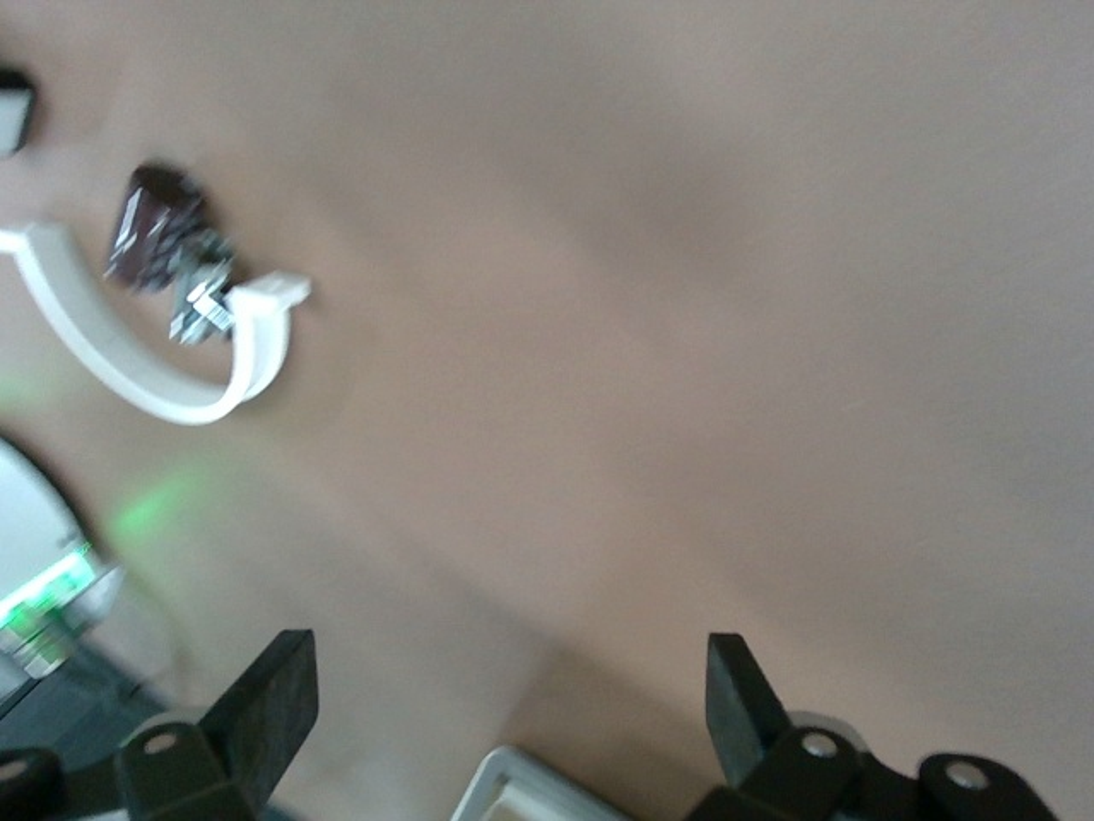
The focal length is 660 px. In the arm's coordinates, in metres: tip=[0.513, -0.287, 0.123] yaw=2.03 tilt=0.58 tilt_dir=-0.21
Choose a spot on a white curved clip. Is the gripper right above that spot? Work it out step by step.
White curved clip: pixel (43, 248)
Where the gripper would land: (645, 419)
Offset right in the image ≈ -0.334 m
Offset up in the image ≈ 0.040 m
Image right, in the arm's axes = (cos(yaw), sin(yaw)) = (cos(2.03), sin(2.03)) = (-0.443, 0.896)
Image up, in the arm's axes = (-sin(yaw), cos(yaw)) = (-0.896, -0.443)
Move = offset right × image right + offset up × image up = -0.334 × (-0.443, 0.896) + 0.040 × (-0.896, -0.443) = (0.112, -0.317) m
Target = tip + move = (0.513, -0.287) + (0.112, -0.317) = (0.625, -0.604) m
Length of the move = √(0.112² + (-0.317)²) = 0.336 m
Lined up (within 0.02 m)? 0.336 ≥ 0.02, so no
